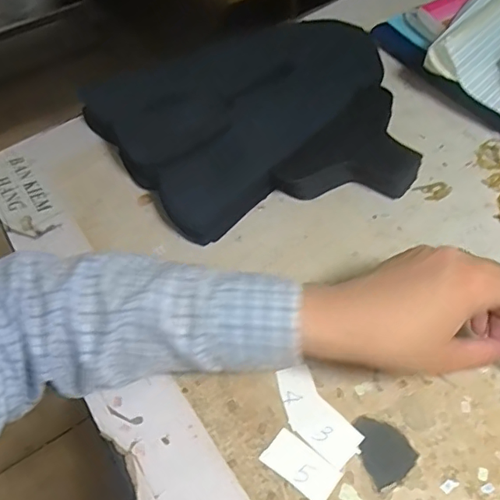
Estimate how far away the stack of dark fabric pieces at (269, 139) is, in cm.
46.9
